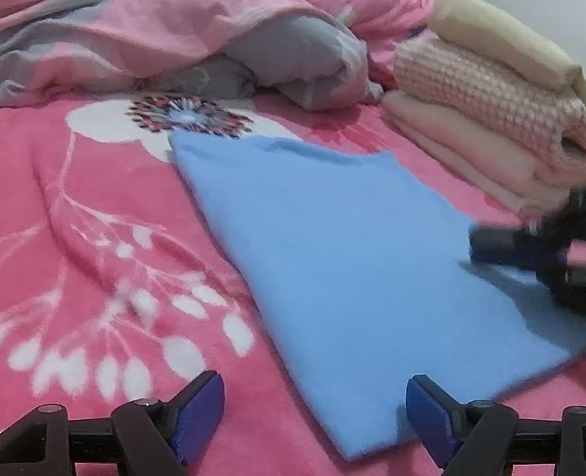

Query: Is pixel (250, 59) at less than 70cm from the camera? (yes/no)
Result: yes
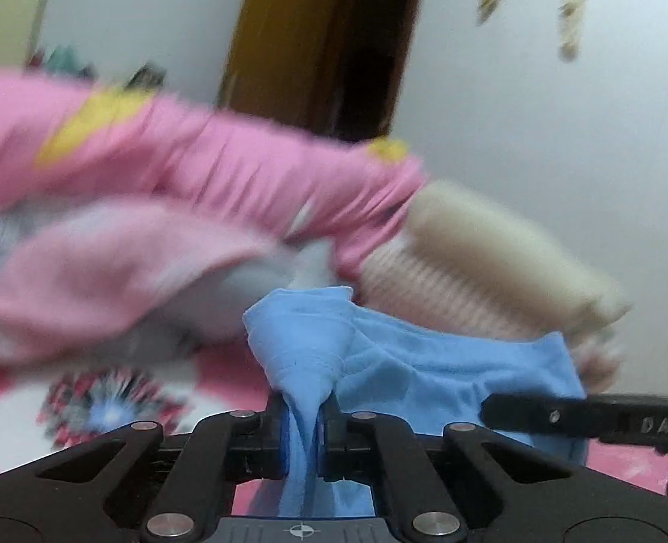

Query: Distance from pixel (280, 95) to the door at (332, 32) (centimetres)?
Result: 59.6
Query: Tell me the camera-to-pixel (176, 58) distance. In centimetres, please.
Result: 206.2
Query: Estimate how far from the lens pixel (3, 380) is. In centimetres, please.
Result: 31.0
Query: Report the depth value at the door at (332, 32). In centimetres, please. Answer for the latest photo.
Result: 246.5
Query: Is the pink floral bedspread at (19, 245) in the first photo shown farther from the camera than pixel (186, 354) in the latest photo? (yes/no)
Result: no
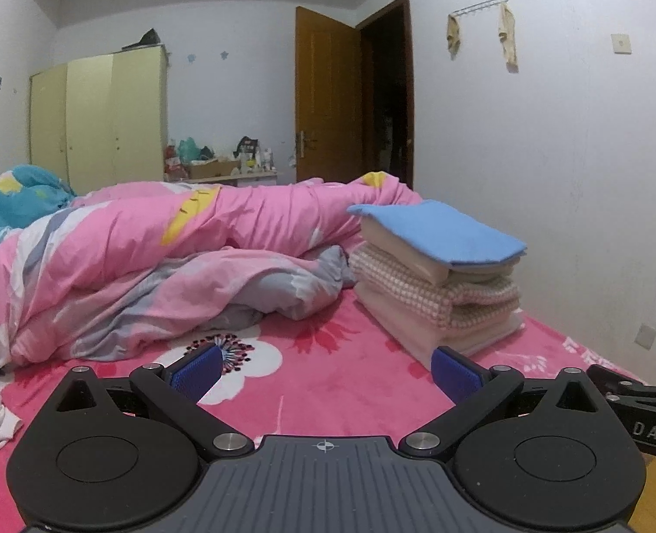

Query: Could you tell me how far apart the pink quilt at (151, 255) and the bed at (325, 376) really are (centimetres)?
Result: 38.9
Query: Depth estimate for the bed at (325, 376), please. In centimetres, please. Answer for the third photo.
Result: 50.1
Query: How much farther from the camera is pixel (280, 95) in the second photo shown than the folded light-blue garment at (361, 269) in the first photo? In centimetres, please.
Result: 206.9
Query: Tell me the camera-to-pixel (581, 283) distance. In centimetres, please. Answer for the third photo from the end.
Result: 20.8
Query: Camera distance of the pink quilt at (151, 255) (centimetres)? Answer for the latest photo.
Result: 55.4
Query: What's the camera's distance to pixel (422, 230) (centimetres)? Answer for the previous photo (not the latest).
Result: 48.2
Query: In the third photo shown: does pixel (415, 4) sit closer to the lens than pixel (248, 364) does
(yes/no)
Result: no
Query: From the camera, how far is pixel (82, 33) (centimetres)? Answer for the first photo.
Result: 38.3
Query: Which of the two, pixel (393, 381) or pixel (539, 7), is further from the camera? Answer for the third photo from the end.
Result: pixel (539, 7)
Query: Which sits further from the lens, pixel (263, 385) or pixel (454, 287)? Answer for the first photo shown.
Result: pixel (454, 287)
